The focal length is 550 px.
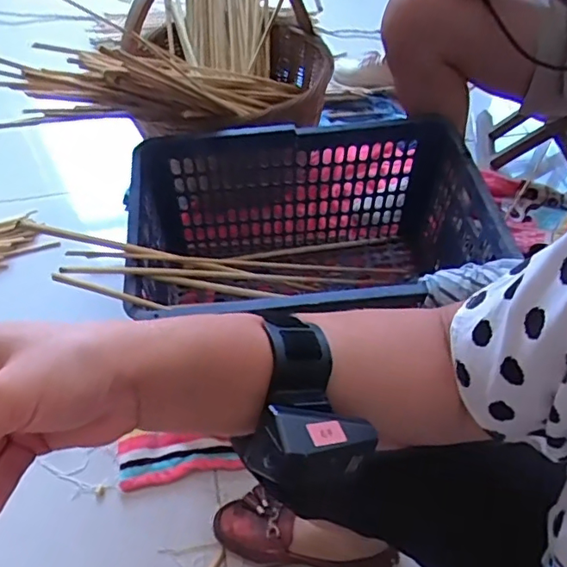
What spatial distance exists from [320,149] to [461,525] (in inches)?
23.10

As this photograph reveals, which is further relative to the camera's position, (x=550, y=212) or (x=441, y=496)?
(x=550, y=212)

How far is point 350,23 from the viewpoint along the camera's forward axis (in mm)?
1375

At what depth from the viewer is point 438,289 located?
2.146 feet

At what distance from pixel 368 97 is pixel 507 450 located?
3.439 feet

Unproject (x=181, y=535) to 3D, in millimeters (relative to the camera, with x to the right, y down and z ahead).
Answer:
(-139, 344, 756)

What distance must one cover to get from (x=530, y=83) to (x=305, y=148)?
14.13 inches

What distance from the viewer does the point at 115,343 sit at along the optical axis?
0.26 m

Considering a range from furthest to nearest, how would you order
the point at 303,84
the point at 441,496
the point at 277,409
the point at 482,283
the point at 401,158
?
1. the point at 303,84
2. the point at 401,158
3. the point at 482,283
4. the point at 441,496
5. the point at 277,409

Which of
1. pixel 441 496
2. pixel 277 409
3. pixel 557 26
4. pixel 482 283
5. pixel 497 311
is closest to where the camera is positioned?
pixel 277 409

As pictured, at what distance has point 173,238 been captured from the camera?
3.194 feet

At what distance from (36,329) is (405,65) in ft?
2.25

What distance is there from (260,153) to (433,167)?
28.5 cm

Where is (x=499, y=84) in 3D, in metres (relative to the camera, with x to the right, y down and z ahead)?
(0.325, -0.299, 0.834)

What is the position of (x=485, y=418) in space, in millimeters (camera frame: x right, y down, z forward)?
(124, 83, 340)

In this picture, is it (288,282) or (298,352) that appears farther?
(288,282)

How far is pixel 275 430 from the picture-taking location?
267mm

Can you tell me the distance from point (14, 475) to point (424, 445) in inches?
9.49

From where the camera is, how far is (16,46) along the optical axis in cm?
147.3

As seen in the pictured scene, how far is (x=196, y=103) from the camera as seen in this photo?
0.82 meters

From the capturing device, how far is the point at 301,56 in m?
1.07

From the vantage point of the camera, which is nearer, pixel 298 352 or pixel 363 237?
pixel 298 352

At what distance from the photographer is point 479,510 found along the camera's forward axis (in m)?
0.42
